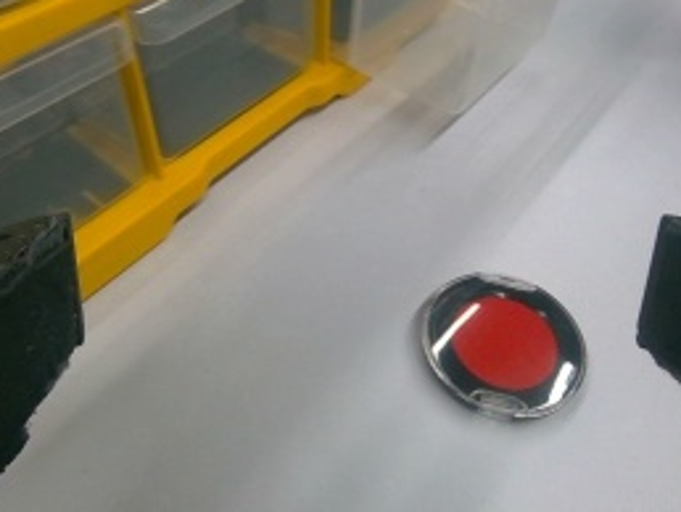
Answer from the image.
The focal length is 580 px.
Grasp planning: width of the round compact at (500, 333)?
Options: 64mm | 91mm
64mm
